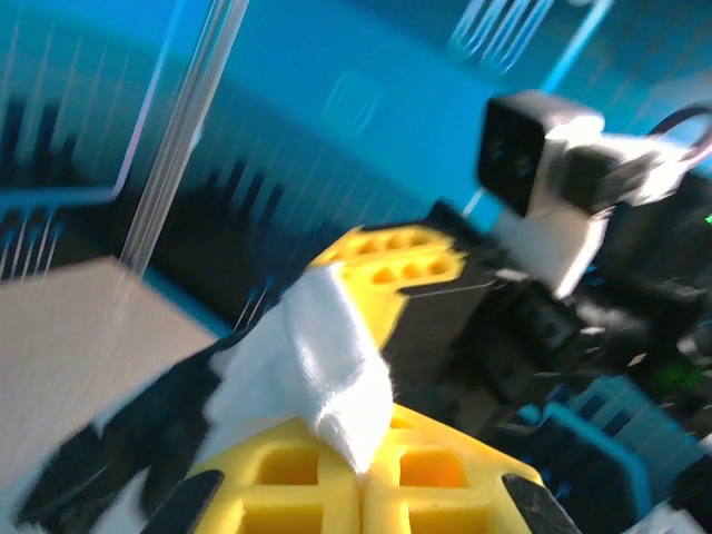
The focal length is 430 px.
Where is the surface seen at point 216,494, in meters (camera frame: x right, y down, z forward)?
(-0.019, 0.031, 0.058)

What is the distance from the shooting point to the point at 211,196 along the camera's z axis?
799mm

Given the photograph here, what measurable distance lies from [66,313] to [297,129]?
18.32 inches

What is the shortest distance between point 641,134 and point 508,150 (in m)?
0.520

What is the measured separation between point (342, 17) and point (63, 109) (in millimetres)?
417

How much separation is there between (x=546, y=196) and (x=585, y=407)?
62.0 cm

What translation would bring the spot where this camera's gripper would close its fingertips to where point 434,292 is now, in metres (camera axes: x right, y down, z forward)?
(0.027, -0.025, 0.061)

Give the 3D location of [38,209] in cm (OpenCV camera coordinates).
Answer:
(-46.8, -8.4, 63.2)

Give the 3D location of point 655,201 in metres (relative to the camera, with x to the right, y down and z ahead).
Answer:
(0.139, -0.030, 0.199)

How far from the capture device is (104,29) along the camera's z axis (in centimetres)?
56.3

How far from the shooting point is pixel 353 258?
0.167 m

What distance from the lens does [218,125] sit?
763 millimetres

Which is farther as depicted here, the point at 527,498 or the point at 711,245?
the point at 711,245

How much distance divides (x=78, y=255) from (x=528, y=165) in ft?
2.647

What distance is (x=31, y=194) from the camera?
0.609m

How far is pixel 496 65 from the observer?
1.975 feet

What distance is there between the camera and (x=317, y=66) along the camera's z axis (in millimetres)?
684

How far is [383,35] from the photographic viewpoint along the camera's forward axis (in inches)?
25.29

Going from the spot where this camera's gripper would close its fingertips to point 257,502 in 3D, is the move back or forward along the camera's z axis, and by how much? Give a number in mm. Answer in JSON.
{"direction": "back", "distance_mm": 35}

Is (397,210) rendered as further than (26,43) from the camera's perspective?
Yes

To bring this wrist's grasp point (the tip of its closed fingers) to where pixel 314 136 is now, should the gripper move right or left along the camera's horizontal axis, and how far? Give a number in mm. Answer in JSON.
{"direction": "left", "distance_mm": 70}

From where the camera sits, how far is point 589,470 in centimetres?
68.0

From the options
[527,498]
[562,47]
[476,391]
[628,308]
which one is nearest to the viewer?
[527,498]

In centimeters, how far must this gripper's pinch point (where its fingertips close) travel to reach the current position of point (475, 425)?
10.3

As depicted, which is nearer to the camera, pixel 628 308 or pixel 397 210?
pixel 628 308

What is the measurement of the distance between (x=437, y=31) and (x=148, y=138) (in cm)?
50.1

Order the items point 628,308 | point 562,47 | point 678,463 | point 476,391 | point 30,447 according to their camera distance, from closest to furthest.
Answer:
point 476,391 < point 628,308 < point 30,447 < point 562,47 < point 678,463
